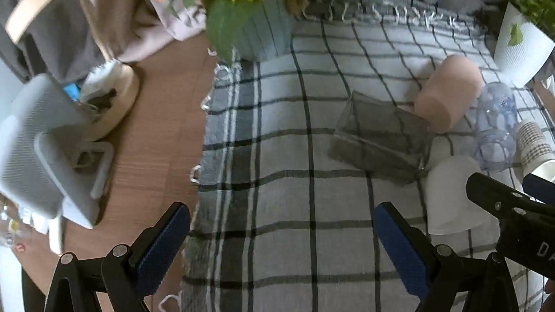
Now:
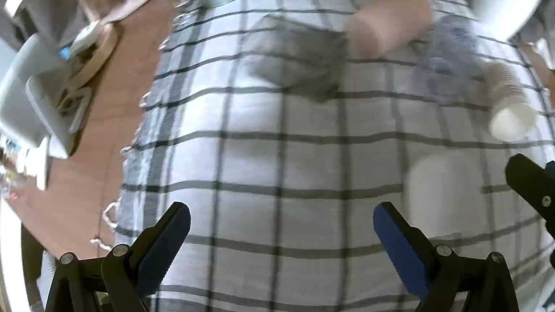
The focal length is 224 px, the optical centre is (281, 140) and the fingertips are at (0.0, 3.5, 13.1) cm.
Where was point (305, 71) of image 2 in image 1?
[385, 152]
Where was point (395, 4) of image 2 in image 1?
[458, 78]
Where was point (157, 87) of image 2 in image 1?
[210, 161]
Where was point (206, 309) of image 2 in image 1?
out of view
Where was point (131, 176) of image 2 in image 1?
[195, 268]
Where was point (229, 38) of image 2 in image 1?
[291, 106]
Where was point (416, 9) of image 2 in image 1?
[472, 81]
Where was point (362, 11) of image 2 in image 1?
[427, 83]
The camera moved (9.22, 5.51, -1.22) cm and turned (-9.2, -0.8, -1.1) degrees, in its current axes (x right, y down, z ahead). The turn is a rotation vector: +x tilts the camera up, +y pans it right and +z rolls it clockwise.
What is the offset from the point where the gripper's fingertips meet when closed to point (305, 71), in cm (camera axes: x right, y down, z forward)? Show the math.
Match in image 1: (385, 152)
Lens distortion: too large to triangulate
Depth by eye ~ 23.8 cm
Right of the camera ~ 2.6 cm
Down from the camera ~ -7.6 cm
Offset = (right, down, depth) - fingertips = (2.6, -7.6, 23.8) - (0.0, 3.5, 13.1) = (2.6, -11.1, 10.7) cm
Between the fingers? no
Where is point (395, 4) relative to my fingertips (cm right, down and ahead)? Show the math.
Match in image 1: (458, 78)
Lens distortion: too large to triangulate
Depth by eye ~ 19.9 cm
Right of the camera ~ 13.2 cm
Down from the camera ~ -15.8 cm
Offset = (right, down, depth) - fingertips = (13.2, -15.8, 19.9) - (0.0, 3.5, 13.1) = (13.2, -19.3, 6.8) cm
Between the fingers? no
